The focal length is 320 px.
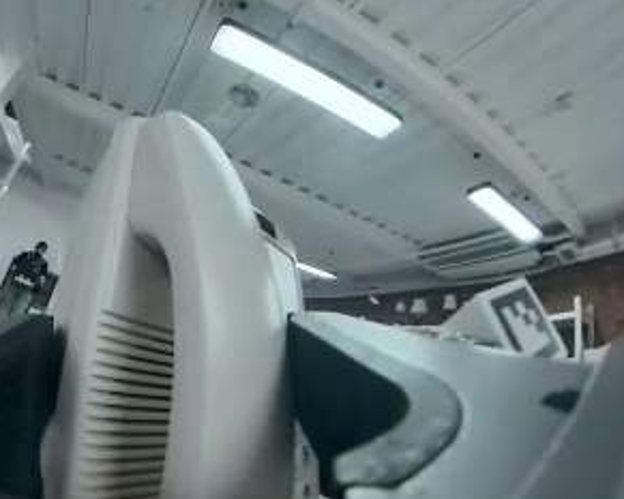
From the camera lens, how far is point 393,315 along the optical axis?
515.9 cm

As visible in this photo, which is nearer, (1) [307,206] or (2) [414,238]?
(1) [307,206]

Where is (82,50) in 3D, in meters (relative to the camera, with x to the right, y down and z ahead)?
(-1.732, -1.558, 1.767)

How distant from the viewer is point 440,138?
266.8 cm

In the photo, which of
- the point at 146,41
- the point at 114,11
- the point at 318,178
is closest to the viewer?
the point at 114,11

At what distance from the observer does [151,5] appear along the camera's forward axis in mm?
1466

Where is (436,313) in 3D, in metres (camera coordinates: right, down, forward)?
(1.648, 0.869, 4.690)

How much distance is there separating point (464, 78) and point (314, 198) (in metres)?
2.121

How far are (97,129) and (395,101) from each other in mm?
3041

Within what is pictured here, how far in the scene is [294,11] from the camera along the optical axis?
1384 millimetres

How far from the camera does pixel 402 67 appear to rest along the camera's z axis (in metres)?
1.755

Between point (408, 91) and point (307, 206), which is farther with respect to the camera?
point (307, 206)

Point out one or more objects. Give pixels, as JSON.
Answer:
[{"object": "ribbed handset", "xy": [176, 247]}]

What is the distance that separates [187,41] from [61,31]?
3.648ft

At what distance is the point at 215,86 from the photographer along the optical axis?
2223 mm

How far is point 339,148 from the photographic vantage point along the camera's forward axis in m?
2.916

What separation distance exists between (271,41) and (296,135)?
4.394 feet

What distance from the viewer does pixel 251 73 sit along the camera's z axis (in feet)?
6.871
